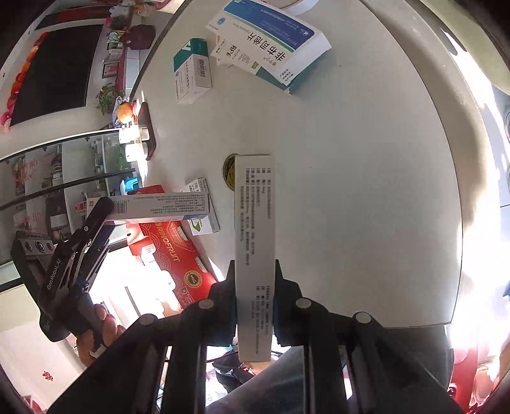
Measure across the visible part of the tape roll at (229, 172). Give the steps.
Actual span: about 4.5 cm
Opposite edges: (227, 187), (230, 154)
Span in pixels = sqrt((230 - 227)^2 + (187 - 154)^2) = 33 px
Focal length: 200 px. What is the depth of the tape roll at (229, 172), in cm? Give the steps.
Distance from the camera = focal length * actual span / span in pixels = 200 * 4.5 / 33 = 27.3 cm
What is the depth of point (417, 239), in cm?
13.1
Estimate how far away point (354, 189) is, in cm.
16.2
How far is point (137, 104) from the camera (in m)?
0.414
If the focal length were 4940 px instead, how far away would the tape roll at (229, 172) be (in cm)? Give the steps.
Distance from the camera = focal length * actual span / span in pixels = 4940 * 4.5 / 33 = 673.6 cm
